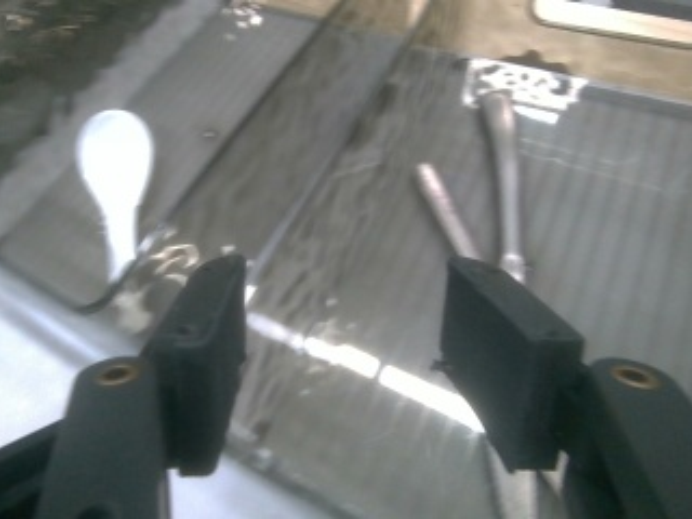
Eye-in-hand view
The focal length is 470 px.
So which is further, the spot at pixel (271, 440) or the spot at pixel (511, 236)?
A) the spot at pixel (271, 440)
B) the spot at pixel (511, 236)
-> B)
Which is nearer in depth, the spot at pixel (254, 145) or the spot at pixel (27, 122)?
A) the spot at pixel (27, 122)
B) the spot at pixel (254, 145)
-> B)
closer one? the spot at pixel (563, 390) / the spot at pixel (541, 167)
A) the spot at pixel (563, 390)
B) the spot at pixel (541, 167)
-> A)
